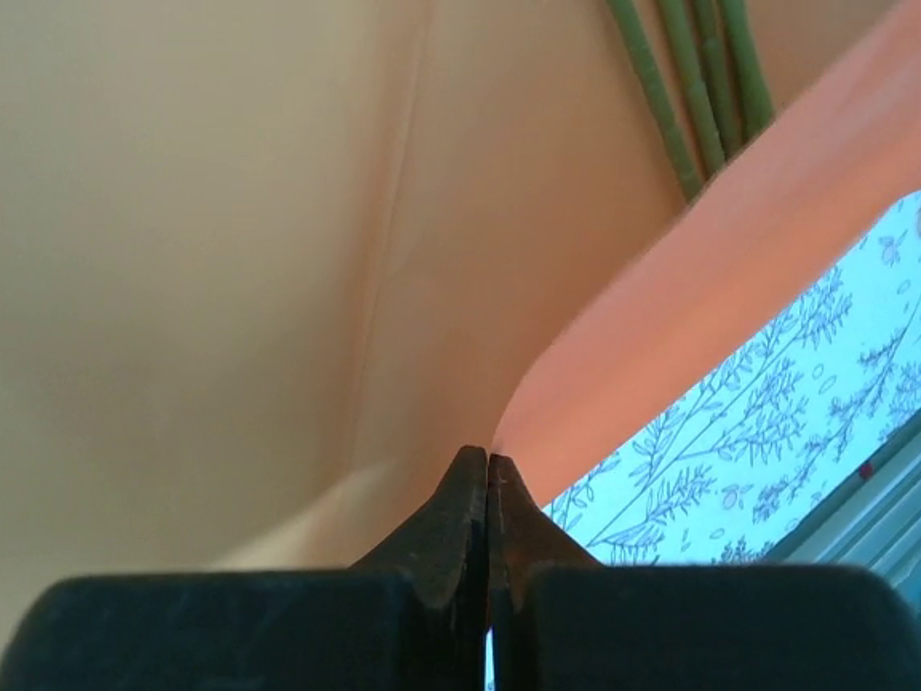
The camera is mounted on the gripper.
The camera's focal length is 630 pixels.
Query: you're the gripper. is the stems at (697, 80) less than 2 inches from your fingertips? Answer in JSON.
Result: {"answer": false}
